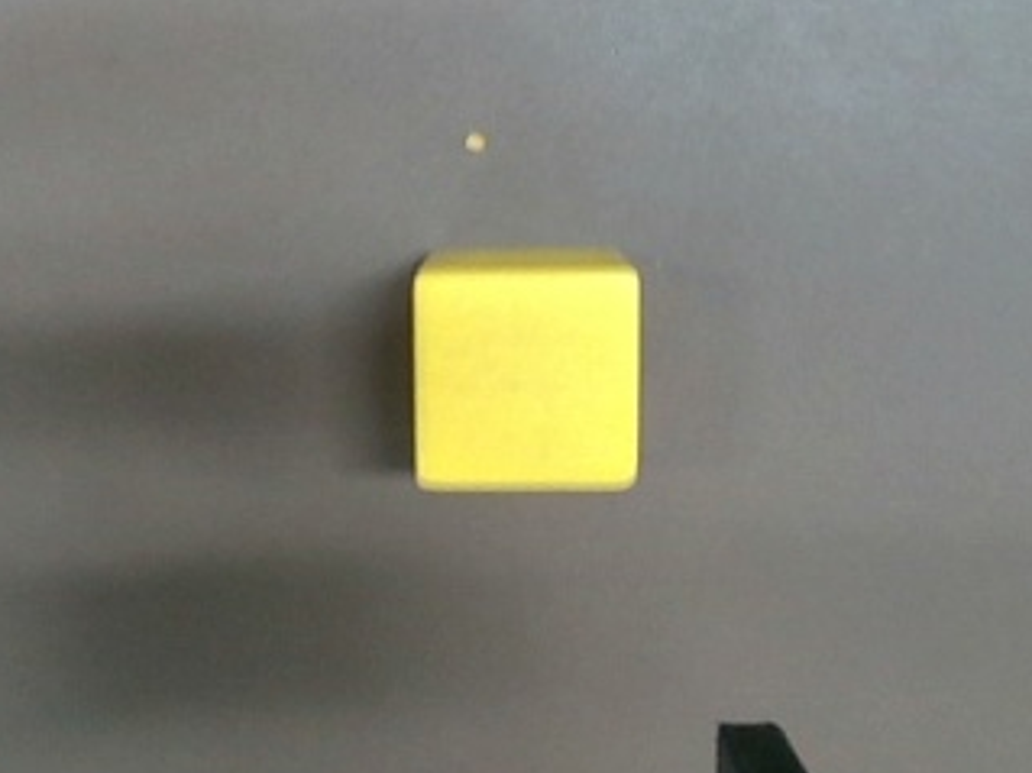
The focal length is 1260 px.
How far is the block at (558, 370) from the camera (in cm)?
24.9
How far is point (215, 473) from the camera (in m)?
0.317
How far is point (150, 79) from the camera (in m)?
0.307
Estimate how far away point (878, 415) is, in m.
0.307
